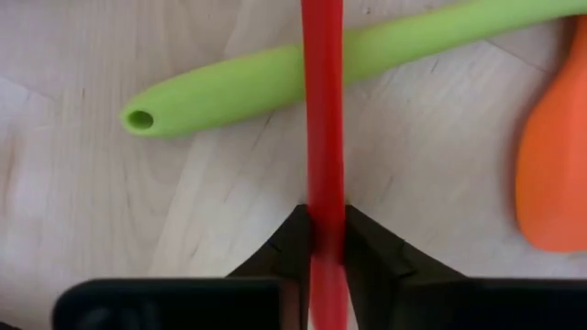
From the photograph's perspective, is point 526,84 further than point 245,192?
No

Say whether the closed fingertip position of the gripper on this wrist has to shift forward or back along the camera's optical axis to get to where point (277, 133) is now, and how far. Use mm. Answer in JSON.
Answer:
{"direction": "back", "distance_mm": 19}

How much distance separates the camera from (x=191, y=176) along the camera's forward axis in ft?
0.336

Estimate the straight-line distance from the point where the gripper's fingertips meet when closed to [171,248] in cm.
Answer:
6.2

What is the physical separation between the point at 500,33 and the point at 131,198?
0.126 meters

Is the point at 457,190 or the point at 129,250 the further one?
the point at 129,250

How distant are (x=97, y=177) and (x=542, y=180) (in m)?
0.146

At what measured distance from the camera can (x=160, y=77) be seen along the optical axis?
90mm

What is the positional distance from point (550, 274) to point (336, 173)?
0.087 m

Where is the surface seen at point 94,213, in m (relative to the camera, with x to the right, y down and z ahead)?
(-0.078, 0.018, 0.114)

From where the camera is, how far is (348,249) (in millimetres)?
88

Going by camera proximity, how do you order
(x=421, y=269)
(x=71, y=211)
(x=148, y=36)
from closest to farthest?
(x=421, y=269), (x=148, y=36), (x=71, y=211)

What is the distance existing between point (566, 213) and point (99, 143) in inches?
5.92

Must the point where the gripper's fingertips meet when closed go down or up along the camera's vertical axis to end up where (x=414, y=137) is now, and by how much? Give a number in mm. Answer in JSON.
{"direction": "up", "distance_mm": 27}

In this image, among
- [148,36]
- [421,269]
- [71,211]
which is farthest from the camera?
[71,211]

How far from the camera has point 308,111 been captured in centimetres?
8.1

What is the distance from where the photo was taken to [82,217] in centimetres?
11.6

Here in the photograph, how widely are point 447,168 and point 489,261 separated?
0.136ft

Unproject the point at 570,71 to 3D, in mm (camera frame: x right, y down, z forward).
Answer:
(70, -24, 75)

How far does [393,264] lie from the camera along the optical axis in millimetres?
63

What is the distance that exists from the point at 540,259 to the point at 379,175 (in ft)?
0.213

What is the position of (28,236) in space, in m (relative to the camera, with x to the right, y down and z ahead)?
(-0.111, 0.029, 0.122)

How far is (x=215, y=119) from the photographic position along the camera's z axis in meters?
0.084

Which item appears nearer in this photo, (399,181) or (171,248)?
(399,181)

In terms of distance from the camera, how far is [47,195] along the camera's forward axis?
0.113 meters

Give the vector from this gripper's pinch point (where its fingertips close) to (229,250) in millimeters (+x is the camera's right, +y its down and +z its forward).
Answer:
(-36, 14, 5)

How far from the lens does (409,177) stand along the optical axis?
95 millimetres
